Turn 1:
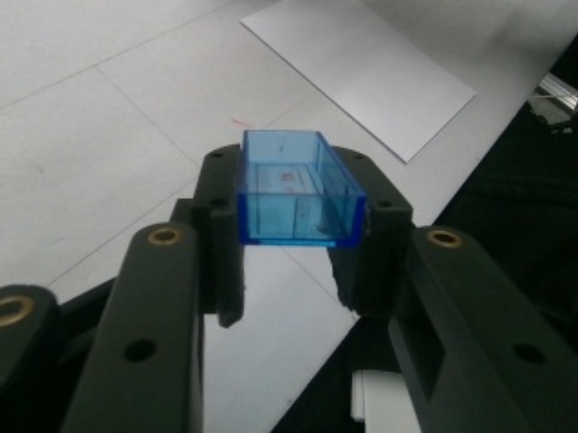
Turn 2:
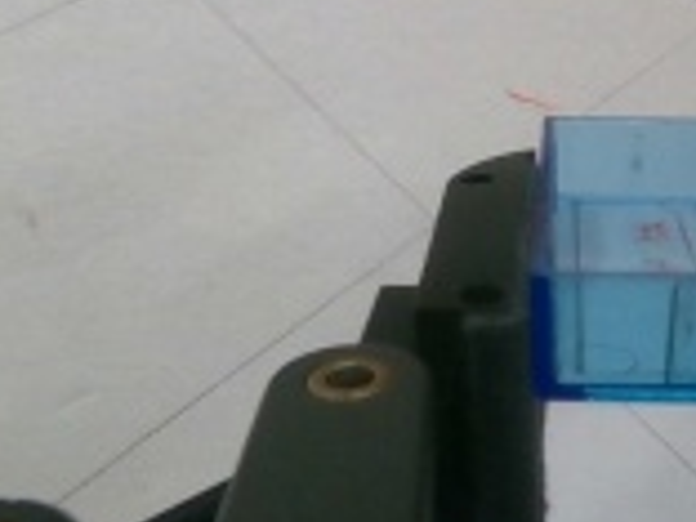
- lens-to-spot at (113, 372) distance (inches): 7.5
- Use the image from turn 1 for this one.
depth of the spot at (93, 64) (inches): 8.5
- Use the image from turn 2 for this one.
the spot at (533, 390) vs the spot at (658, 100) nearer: spot at (533, 390)
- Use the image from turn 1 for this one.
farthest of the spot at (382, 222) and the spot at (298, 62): spot at (298, 62)
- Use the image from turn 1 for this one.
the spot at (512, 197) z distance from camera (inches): 10.6
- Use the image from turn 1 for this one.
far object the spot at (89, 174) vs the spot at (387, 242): spot at (89, 174)
